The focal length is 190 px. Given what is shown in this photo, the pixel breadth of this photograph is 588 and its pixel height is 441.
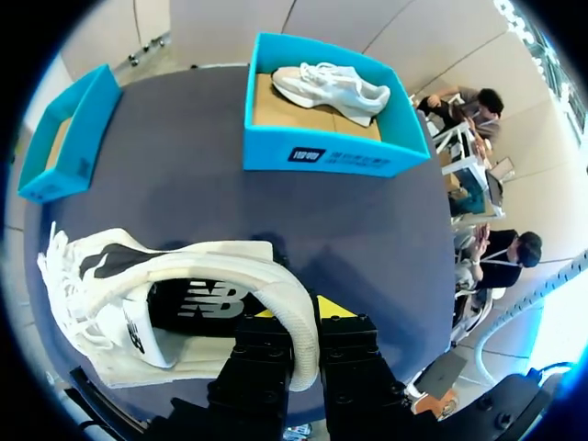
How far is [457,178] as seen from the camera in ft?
3.451

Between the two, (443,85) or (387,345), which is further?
(443,85)

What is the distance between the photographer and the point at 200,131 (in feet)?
1.079

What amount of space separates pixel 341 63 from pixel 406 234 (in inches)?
19.18

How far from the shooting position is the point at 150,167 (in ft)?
0.937

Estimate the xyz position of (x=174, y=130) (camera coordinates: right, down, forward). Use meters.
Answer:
(-0.287, -0.208, 0.308)

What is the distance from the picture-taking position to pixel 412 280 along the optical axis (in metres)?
0.456

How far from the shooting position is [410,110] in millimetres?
360

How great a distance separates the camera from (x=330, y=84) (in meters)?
0.335

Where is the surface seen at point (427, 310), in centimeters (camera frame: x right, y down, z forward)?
(37.2, 25.8, 47.2)

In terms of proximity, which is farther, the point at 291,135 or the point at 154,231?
the point at 154,231

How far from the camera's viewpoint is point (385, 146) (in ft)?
0.970

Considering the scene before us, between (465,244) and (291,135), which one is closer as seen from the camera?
(291,135)

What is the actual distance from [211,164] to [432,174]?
656 mm

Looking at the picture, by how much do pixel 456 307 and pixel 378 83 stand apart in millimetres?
1293

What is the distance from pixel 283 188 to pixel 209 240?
173 mm

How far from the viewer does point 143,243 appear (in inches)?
10.62

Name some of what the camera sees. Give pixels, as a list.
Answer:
- shoe (184, 276)
